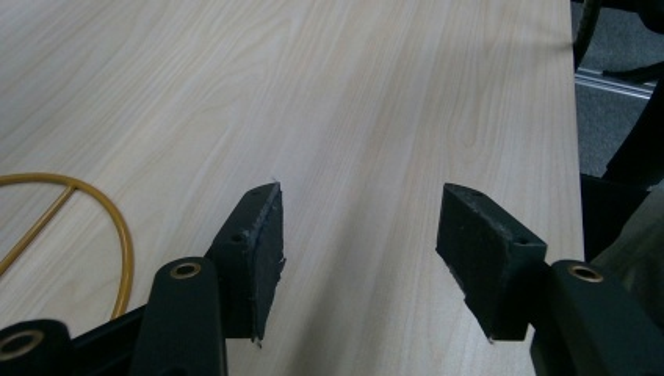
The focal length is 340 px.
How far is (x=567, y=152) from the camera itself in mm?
226

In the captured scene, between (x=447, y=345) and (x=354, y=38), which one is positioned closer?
(x=447, y=345)

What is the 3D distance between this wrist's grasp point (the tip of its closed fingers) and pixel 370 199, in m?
0.094

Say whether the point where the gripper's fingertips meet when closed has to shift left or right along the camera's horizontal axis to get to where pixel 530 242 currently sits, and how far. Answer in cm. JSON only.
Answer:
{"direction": "right", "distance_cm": 3.3}

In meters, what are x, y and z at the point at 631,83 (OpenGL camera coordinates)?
(1.100, 0.384, -1.239)

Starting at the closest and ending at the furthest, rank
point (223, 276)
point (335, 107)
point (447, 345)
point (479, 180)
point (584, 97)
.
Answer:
1. point (223, 276)
2. point (447, 345)
3. point (479, 180)
4. point (335, 107)
5. point (584, 97)

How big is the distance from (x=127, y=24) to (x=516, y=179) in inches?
13.15

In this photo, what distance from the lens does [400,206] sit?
0.204 m

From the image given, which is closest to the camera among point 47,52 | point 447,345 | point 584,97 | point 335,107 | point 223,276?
point 223,276

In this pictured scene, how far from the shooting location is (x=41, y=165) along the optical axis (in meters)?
0.218

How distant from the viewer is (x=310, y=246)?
0.191 m

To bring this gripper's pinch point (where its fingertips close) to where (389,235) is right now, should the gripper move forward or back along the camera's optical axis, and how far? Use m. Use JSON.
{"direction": "forward", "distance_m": 0.081}

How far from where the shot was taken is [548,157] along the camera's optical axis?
22.3cm

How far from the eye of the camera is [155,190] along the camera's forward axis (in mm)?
209

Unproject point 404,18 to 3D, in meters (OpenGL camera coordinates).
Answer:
(0.064, 0.151, -0.299)

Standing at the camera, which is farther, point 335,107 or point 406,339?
point 335,107

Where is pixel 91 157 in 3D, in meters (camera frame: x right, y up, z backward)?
(-0.158, 0.020, -0.221)

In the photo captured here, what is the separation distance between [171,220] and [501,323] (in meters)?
0.181

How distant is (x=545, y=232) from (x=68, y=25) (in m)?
0.401

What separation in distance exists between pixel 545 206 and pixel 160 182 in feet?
0.778

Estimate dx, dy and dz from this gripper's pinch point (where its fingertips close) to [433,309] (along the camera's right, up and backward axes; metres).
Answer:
(0.042, -0.055, -0.060)

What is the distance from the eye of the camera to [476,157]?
22.2 cm

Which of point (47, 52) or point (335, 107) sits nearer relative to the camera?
point (335, 107)

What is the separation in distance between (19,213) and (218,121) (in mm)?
128

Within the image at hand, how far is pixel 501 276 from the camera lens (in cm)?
7.4

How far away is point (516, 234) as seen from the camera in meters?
0.075

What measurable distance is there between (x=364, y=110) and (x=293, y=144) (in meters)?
0.058
